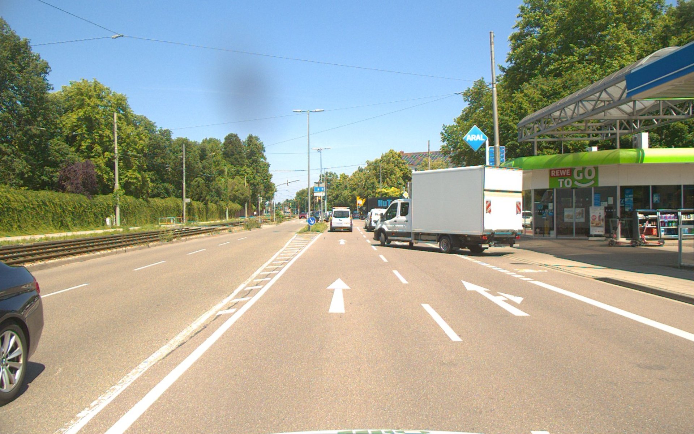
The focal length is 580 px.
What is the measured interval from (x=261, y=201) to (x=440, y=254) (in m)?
46.0

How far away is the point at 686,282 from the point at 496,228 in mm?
10281

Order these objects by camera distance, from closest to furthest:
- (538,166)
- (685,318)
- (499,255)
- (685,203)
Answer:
1. (685,318)
2. (499,255)
3. (538,166)
4. (685,203)

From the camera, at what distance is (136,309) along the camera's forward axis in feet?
31.2

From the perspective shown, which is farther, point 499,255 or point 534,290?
point 499,255

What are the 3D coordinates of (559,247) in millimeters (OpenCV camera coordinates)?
(8521, 1358, 24069)

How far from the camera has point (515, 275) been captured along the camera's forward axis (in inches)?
593

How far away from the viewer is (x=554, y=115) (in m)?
29.8

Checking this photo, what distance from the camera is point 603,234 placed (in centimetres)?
2688

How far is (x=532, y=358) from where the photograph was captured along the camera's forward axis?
6371 millimetres

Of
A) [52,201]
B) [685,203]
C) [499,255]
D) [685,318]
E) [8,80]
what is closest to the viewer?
[685,318]

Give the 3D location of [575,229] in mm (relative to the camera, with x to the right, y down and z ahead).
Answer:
(13230, 875, 34610)

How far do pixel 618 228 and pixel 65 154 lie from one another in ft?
151

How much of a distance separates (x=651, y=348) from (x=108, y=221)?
54.1m

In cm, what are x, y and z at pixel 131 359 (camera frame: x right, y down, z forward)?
(-234, 147, 618)

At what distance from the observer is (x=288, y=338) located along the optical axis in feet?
23.6

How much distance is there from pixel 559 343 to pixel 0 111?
54083mm

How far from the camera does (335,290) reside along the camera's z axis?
470 inches

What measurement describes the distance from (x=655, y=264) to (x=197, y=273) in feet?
41.7

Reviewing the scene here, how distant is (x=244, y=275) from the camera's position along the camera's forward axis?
14.5 meters

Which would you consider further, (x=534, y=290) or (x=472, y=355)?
(x=534, y=290)

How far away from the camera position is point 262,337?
7.31 m

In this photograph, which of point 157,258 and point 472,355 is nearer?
point 472,355
